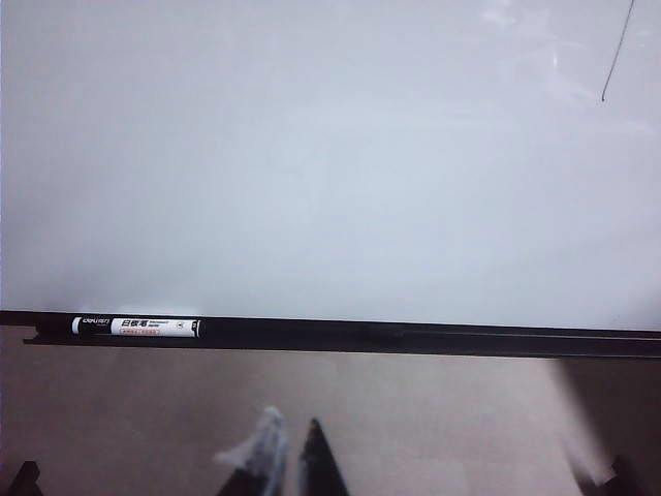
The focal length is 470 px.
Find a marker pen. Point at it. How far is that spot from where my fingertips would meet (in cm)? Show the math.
Where the fingertips would meet: pixel (293, 437), depth ≈ 9.5 cm
Marker pen: pixel (86, 326), depth ≈ 42.9 cm
Forward = object depth - fingertip depth = 42.9 - 9.5 = 33.4 cm
Right of the fingertips ≈ -22.1 cm
Down from the fingertips ≈ 3.2 cm
Distance = √(forward² + right² + down²) = √(33.4² + (-22.1)² + 3.2²) = 40.2 cm
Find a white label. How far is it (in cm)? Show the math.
Pixel: (170, 328)
Opposite edges: (111, 326), (197, 328)
Size in pixels = √((197 - 111)² + (328 - 326)²) = 86 px
Real size ≈ 7.8 cm
Depth = focal length · real size / size in pixels = 470 · 7.8 / 86 = 42.6 cm
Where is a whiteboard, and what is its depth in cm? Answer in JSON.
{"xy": [420, 160], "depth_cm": 37.1}
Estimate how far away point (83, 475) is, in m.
1.045
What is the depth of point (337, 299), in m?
0.441
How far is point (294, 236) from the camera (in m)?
0.404
